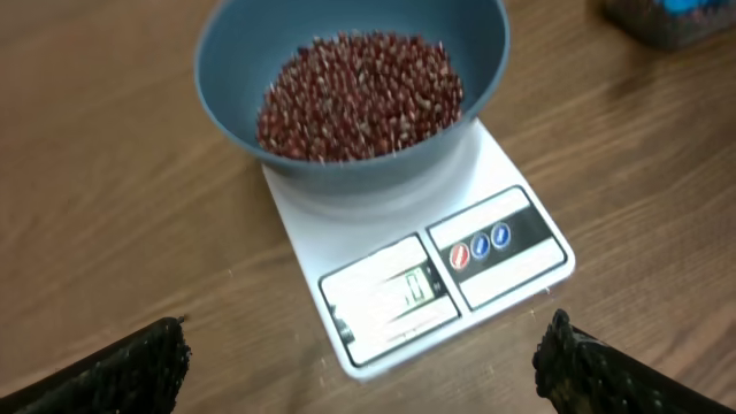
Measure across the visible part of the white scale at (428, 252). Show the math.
Real size ≈ 15.1 cm
Opposite edges: (306, 278), (528, 184)
Size in pixels = √((528 − 306)² + (278 − 184)²) = 241 px
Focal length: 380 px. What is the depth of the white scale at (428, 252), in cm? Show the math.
Depth = focal length × real size ÷ size in pixels = 380 × 15.1 ÷ 241 = 23.8 cm
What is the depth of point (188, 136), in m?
0.312
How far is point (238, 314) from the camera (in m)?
0.241
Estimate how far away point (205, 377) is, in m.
0.226
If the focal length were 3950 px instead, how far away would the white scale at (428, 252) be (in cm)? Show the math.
Depth = focal length × real size ÷ size in pixels = 3950 × 15.1 ÷ 241 = 247.5 cm
